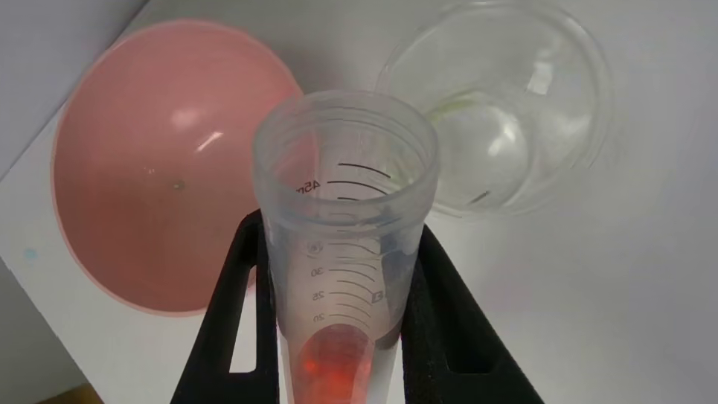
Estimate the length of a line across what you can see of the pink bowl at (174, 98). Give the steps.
Real span ≈ 14.8 cm
Edge pixels: (109, 292), (213, 23)
Span in pixels = sqrt((213 - 109)^2 + (292 - 23)^2) = 288 px
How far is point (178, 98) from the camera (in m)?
0.289
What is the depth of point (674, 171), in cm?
25.0
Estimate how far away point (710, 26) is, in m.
0.244
